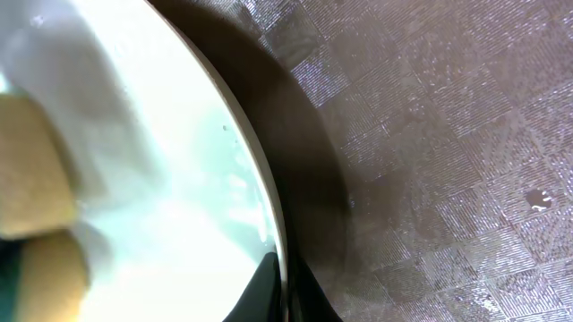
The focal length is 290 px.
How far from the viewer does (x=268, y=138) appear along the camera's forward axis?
91 mm

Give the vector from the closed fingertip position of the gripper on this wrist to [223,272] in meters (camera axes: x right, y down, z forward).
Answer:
(-0.023, 0.007, 0.014)

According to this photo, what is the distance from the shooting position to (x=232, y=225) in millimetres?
103

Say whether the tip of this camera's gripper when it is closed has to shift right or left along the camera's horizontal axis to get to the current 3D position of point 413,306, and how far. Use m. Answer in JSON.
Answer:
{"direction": "right", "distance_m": 0.040}

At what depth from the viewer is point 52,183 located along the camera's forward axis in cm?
11.8

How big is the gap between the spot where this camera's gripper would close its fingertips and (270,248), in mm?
7

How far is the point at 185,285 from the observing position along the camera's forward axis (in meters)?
0.117

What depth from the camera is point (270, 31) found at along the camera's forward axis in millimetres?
81

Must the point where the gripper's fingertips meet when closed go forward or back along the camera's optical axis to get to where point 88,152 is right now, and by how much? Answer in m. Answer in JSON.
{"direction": "forward", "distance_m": 0.024}

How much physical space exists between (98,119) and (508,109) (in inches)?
5.19

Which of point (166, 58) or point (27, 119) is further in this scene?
point (27, 119)

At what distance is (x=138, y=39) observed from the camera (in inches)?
3.70

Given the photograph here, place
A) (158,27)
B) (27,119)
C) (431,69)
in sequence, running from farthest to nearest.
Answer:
(27,119)
(158,27)
(431,69)

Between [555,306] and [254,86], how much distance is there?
0.099m

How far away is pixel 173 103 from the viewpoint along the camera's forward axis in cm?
9.7

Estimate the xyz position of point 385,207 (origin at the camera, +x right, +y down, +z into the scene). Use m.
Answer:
(0.029, 0.014, 0.083)

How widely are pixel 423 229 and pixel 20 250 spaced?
15.5 cm

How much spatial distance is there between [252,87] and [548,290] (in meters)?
0.096

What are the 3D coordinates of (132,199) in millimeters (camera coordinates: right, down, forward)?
(-61, 16, 118)

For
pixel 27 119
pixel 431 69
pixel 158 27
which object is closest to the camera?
pixel 431 69

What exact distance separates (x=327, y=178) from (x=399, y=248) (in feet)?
0.097

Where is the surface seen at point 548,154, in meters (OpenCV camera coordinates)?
(0.060, -0.001, 0.066)

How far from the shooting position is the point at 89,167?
0.396 feet

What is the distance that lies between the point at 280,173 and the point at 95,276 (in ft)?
0.363

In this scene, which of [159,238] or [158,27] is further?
[159,238]

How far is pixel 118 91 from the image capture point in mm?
104

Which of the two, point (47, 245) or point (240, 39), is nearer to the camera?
point (240, 39)
